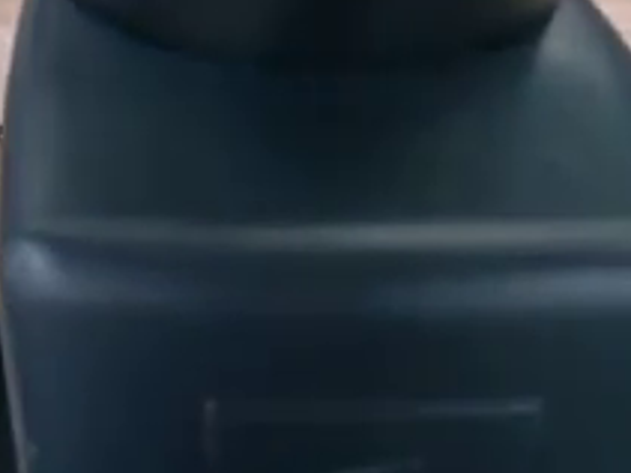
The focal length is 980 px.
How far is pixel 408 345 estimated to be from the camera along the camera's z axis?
0.160 feet

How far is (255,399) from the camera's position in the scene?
50mm

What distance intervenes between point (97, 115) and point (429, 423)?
0.024m

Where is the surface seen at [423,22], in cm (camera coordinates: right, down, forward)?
(0.6, -1.2, 5.7)

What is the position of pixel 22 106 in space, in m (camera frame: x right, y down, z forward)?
(-0.017, -0.007, 0.054)

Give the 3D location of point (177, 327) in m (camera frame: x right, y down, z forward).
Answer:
(-0.007, 0.004, 0.046)

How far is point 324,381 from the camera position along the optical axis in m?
0.050

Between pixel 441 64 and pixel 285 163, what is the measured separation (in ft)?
0.045

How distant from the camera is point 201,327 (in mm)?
47

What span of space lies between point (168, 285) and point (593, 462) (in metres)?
0.026

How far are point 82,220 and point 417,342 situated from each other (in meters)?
0.017

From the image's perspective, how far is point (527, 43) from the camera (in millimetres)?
62

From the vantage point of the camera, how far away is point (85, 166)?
0.049 metres

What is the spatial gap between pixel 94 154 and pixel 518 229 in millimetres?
21

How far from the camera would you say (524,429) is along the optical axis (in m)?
0.053

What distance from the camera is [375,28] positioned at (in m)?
0.056

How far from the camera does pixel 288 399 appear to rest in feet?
0.164
